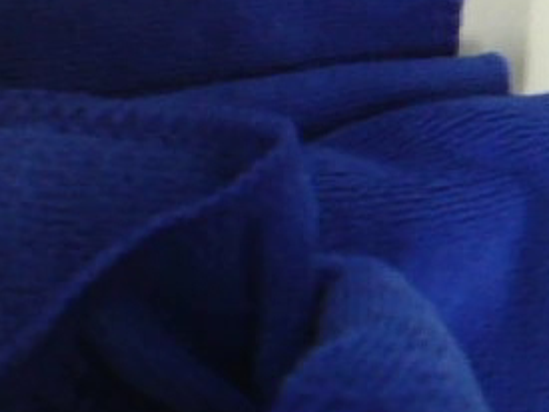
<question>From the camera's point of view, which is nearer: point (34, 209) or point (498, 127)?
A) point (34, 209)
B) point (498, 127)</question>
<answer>A</answer>
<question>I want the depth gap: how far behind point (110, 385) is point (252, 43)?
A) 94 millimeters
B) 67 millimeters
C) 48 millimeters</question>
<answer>C</answer>
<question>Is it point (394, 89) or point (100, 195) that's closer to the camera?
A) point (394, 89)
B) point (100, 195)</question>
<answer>B</answer>
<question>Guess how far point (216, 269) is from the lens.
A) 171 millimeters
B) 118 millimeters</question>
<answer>B</answer>
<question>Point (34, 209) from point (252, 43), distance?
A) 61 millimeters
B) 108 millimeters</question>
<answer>A</answer>
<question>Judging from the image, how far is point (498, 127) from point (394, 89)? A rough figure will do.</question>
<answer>20 millimeters.</answer>
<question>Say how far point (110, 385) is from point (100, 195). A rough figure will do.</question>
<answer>23 millimeters.</answer>
